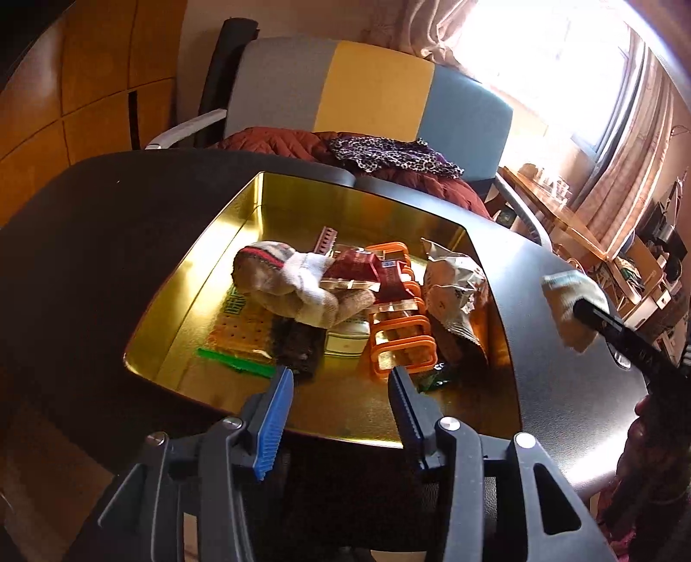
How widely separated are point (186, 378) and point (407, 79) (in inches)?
41.99

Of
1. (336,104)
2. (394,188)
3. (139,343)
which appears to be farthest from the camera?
(336,104)

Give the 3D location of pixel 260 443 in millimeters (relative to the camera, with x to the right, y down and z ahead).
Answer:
(-24, 43, 71)

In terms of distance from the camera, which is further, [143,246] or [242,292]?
[143,246]

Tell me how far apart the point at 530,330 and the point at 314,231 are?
1.059 feet

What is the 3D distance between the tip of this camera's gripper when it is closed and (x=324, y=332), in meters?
0.057

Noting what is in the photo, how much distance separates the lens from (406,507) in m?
0.147

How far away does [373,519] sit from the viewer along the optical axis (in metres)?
0.139

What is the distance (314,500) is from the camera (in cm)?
14.3

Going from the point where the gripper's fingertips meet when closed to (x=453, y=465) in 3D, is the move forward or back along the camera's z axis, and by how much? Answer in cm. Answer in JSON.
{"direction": "back", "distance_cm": 7.4}

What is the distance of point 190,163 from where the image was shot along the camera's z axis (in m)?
0.406

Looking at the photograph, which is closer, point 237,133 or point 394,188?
point 394,188

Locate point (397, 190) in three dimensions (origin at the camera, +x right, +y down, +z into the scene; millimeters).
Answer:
(110, -212, 465)

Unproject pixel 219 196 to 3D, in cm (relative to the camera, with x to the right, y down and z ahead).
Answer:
(-17.9, -15.7, 34.3)

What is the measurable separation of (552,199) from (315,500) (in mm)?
1545

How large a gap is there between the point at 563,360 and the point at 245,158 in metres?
0.648

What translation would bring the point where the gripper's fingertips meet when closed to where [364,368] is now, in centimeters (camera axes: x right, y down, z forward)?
(1.9, 1.7, 7.2)

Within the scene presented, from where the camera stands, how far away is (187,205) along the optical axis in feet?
1.034

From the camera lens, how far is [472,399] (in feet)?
0.676

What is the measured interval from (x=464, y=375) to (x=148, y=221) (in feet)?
1.369

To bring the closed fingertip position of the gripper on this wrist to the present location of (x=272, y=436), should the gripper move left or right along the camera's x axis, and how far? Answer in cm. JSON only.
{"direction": "left", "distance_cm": 2.3}

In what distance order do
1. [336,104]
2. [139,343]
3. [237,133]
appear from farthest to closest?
[336,104]
[237,133]
[139,343]

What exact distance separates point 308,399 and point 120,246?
298 millimetres

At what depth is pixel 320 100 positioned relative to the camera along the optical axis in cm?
76.4

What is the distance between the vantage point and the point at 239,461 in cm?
6.3

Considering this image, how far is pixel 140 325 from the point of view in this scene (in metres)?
0.132

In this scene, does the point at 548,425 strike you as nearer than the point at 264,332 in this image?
No
